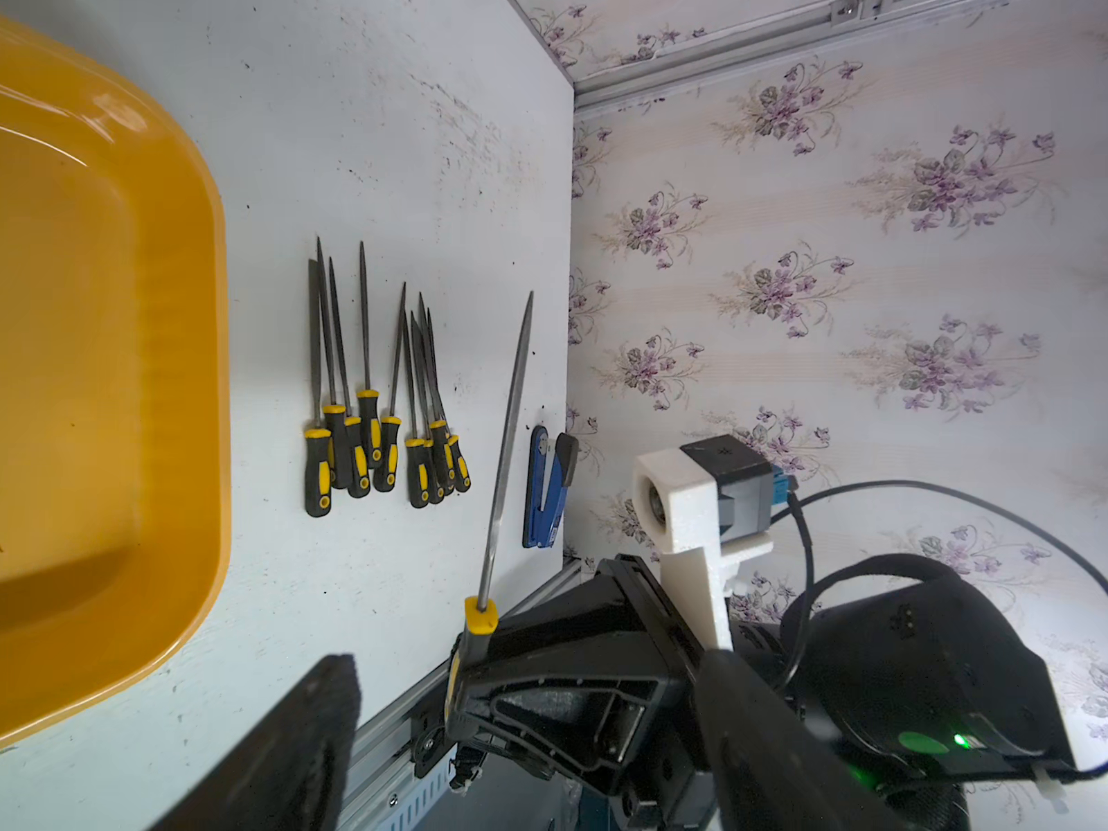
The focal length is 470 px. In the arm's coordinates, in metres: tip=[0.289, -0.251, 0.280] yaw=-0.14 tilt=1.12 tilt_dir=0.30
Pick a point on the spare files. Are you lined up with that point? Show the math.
Spare files: pixel (378, 431)
Where the gripper would land if lowered vertically: (38, 502)
Gap right in the picture: about 0.201 m
Gap up in the picture: about 0.011 m
Picture right, in the arm's axes = (cos(yaw), sin(yaw)) = (cos(-0.14), sin(-0.14)) = (0.990, -0.140)
Picture up, in the arm's axes = (-sin(yaw), cos(yaw)) = (0.140, 0.990)
Move = gap right * picture right + gap up * picture up = 0.201 * (0.990, -0.140) + 0.011 * (0.140, 0.990) = (0.201, -0.017) m
Goal = tip + move = (0.289, -0.251) + (0.201, -0.017) = (0.490, -0.268) m
Length of the move = sqrt(0.201^2 + (-0.017)^2) = 0.202 m
Lined up (within 0.02 m)? 0.202 >= 0.02, so no
